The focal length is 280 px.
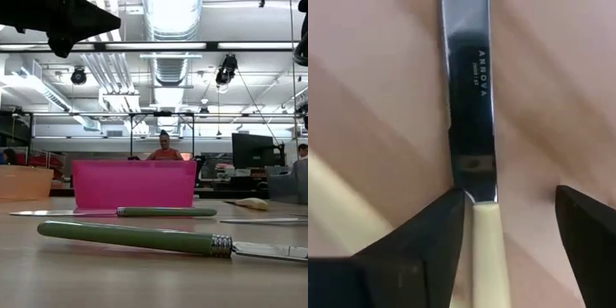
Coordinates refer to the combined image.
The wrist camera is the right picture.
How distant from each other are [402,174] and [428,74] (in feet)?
0.118

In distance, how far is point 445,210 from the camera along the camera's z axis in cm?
8.2

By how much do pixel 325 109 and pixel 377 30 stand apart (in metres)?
0.031

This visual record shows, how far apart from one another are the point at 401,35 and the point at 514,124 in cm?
4.7

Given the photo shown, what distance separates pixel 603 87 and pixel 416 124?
0.068 metres

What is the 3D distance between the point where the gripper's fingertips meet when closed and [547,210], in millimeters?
13

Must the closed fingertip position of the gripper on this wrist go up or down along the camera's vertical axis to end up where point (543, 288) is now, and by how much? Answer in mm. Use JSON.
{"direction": "down", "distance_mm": 41}

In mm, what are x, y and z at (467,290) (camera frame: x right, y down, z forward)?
(3, 57, 116)

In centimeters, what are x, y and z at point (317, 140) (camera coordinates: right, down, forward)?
(-4.8, -0.5, 9.9)

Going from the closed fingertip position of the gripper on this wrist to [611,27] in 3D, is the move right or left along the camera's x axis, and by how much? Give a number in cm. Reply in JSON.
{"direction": "right", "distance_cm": 2.9}

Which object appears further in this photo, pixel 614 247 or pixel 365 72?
pixel 365 72

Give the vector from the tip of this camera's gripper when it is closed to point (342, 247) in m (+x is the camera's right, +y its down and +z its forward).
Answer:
(-0.066, 0.017, 0.000)

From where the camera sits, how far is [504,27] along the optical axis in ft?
0.292

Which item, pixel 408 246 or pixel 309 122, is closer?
pixel 408 246

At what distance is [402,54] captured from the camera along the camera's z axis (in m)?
0.091

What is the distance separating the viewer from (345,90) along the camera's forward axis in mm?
94

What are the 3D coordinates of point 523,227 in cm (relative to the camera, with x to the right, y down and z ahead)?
(2.5, 3.0, 11.0)

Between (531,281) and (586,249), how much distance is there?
0.152 ft

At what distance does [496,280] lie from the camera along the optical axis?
0.356 ft

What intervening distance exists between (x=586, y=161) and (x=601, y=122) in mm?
15

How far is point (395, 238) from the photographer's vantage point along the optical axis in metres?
0.065

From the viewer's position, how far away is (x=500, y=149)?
0.100 m

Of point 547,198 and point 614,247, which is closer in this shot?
point 614,247

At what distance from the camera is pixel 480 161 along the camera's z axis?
98 millimetres

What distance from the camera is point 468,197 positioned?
10.1 centimetres
